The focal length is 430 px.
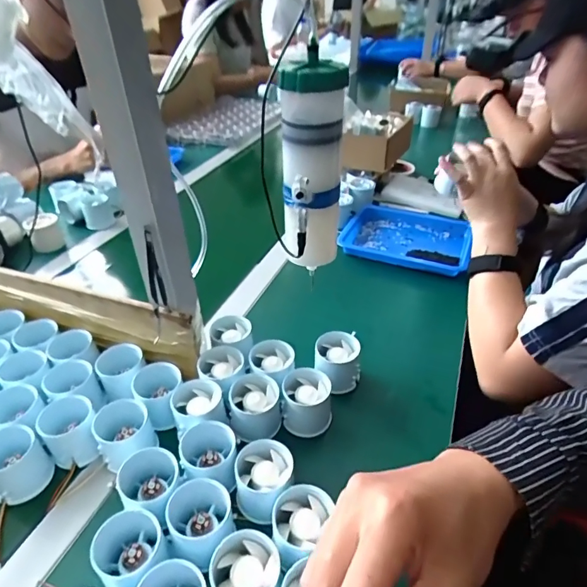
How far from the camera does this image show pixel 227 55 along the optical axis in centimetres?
203.0

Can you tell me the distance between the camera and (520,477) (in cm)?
26.2

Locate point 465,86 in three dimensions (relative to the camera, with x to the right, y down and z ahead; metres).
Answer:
(0.495, -0.597, 1.250)

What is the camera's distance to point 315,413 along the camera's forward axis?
17.50 inches

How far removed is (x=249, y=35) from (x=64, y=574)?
2.151 m

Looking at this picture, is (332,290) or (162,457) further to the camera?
(332,290)

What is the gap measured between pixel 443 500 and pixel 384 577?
0.050 meters

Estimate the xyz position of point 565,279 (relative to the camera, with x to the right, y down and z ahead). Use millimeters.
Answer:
(302, -15, 482)

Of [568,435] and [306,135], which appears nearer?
[568,435]

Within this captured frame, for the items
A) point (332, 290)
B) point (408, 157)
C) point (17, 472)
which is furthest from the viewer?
point (408, 157)

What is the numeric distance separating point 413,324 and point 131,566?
524 mm

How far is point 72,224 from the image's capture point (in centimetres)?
89.5

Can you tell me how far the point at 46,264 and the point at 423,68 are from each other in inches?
70.67

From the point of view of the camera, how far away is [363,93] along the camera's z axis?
2541 mm

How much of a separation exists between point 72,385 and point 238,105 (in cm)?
139.2

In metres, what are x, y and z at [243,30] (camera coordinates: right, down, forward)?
(-0.226, -1.200, 1.982)

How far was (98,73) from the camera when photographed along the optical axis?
0.345 metres

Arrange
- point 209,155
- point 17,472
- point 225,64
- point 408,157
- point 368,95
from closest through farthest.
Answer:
point 17,472
point 209,155
point 408,157
point 225,64
point 368,95

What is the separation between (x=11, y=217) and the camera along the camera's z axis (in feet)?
2.738

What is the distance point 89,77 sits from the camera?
0.352 meters

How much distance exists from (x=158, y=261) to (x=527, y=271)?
649 millimetres

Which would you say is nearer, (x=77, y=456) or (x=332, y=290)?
(x=77, y=456)

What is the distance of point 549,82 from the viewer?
0.514 m
